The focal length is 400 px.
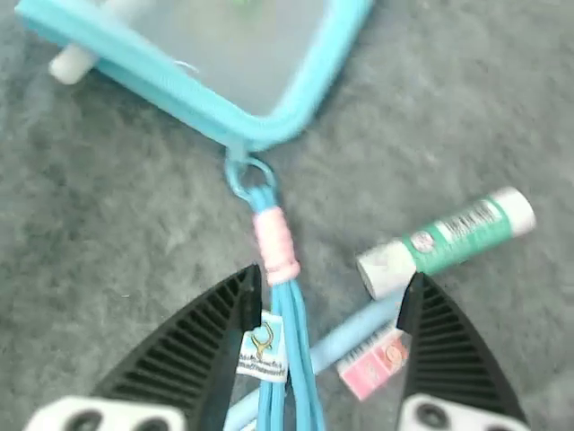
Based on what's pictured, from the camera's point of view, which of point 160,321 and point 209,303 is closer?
point 209,303

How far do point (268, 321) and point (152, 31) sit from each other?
14.5 cm

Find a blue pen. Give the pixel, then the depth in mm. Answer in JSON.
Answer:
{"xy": [349, 335], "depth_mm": 188}

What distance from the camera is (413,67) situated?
197mm

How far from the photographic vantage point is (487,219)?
0.185 metres

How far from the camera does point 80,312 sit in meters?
0.191

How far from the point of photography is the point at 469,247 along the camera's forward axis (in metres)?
0.184

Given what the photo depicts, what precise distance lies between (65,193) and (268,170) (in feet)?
0.313

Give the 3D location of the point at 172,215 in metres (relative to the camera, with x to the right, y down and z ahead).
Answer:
(-0.058, 0.000, 0.192)

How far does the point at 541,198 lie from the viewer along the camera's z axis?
20.0 cm

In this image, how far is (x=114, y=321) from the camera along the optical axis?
19.1cm

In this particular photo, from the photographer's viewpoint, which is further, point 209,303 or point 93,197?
point 93,197

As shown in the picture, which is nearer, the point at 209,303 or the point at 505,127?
the point at 209,303

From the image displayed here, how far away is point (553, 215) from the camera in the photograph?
20.0 cm

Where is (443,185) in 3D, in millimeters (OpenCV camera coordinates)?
(72, -15, 197)

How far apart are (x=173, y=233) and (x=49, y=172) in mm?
64

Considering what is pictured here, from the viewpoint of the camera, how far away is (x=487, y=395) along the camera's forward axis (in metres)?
0.081

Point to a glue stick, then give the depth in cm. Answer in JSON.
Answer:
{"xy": [447, 240], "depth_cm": 18.3}

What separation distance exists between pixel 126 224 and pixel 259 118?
0.081 metres
